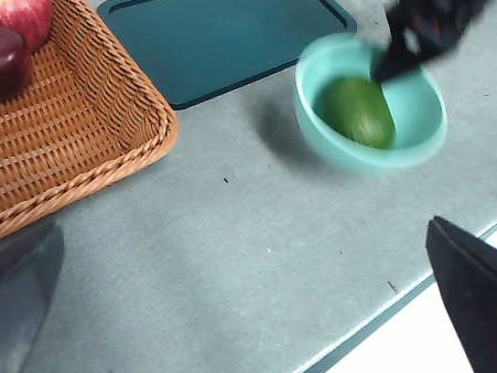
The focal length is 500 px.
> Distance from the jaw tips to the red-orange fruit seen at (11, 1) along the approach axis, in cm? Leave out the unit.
32.0
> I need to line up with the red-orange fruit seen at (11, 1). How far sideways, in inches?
left 7.8
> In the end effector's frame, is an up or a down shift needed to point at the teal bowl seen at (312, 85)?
down
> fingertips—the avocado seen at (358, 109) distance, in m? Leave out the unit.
0.302
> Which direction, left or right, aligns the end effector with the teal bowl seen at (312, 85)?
right
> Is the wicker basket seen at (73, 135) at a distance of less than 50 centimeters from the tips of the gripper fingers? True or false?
True.
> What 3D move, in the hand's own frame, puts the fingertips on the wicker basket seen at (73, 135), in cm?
left 14.8 / down 9.5 / forward 28.4
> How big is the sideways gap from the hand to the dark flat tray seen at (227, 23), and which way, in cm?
left 2.3
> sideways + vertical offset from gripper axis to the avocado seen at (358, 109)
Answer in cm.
right 9.0 / down 7.0
